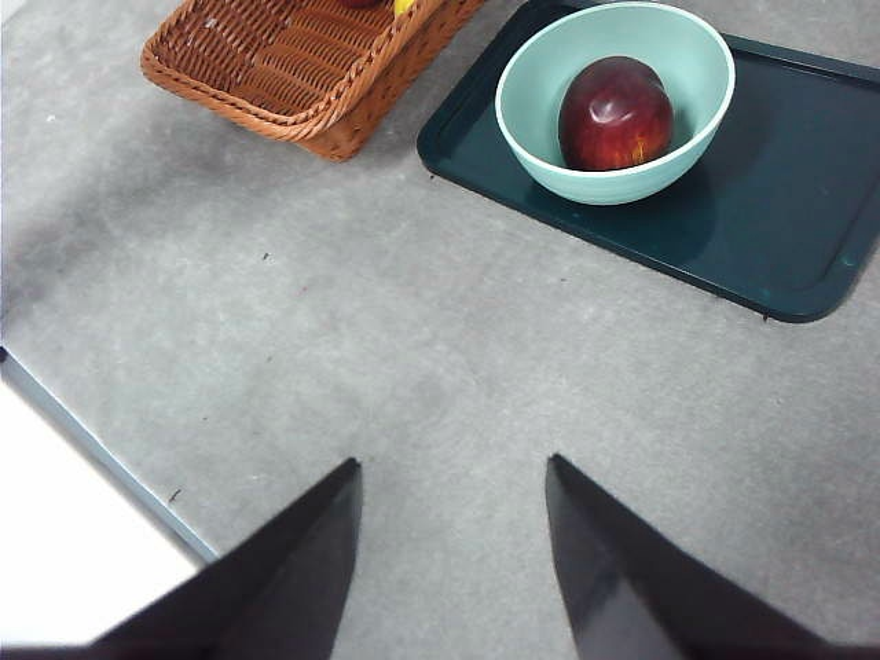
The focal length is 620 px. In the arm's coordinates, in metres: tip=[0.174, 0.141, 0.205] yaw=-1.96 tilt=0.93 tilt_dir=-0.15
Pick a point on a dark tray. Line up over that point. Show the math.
Dark tray: pixel (772, 226)
Going straight down, the gripper lands at: (574, 596)
Error right in the image ≈ 0.119 m
Error up in the image ≈ 0.174 m
Image right, in the arm's axes = (cos(yaw), sin(yaw)) = (cos(-1.96), sin(-1.96)) = (-0.379, -0.925)
Image up, in the arm's axes = (-sin(yaw), cos(yaw)) = (0.925, -0.379)
Move = error right × image right + error up × image up = 0.119 × (-0.379, -0.925) + 0.174 × (0.925, -0.379) = (0.116, -0.176) m
Goal = tip + move = (0.174, 0.141) + (0.116, -0.176) = (0.290, -0.035) m
Length of the move = √(0.116² + (-0.176)²) = 0.211 m
Already lined up (within 0.02 m)? 0.211 ≥ 0.02, so no
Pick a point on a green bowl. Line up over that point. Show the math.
Green bowl: pixel (667, 37)
Going straight down, the gripper lands at: (574, 596)
Error right in the image ≈ 0.082 m
Error up in the image ≈ 0.271 m
Image right, in the arm's axes = (cos(yaw), sin(yaw)) = (cos(-1.96), sin(-1.96)) = (-0.379, -0.925)
Image up, in the arm's axes = (-sin(yaw), cos(yaw)) = (0.925, -0.379)
Move = error right × image right + error up × image up = 0.082 × (-0.379, -0.925) + 0.271 × (0.925, -0.379) = (0.220, -0.179) m
Goal = tip + move = (0.174, 0.141) + (0.220, -0.179) = (0.394, -0.038) m
Length of the move = √(0.220² + (-0.179)²) = 0.284 m
Already lined up (within 0.02 m)? 0.284 ≥ 0.02, so no
